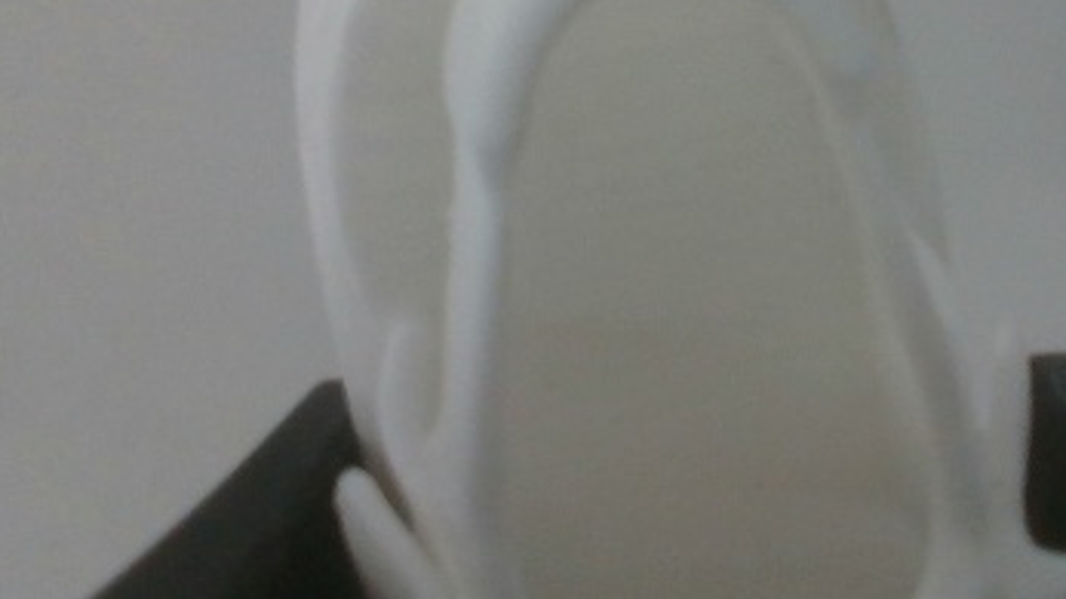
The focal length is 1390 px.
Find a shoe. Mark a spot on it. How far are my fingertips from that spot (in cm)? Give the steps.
Where the fingertips would meet: at (731, 467), depth ≈ 11.9 cm
Shoe: at (588, 459), depth ≈ 18.7 cm
Ahead = object depth − fingertip depth = 18.7 − 11.9 = 6.8 cm
Right of the fingertips ≈ -1.7 cm
Down from the fingertips ≈ 1.5 cm
Total distance = √(ahead² + right² + down²) = √(6.8² + (-1.7)² + 1.5²) = 7.2 cm
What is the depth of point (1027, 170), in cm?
23.6
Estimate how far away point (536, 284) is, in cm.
19.8
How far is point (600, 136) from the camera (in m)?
0.205
